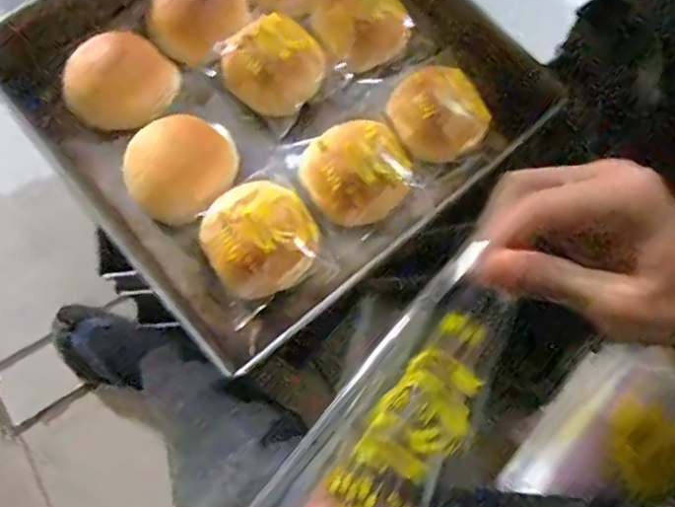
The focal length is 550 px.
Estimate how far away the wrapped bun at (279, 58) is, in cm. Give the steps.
Endpoints: (238, 31), (308, 101)
Physical size ~ 9.7 cm
Apparent size = sqrt((308 - 238)**2 + (101 - 31)**2) = 99 px
Distance from the camera = focal length * physical size / apparent size = 550 * 9.7 / 99 = 53.9 cm
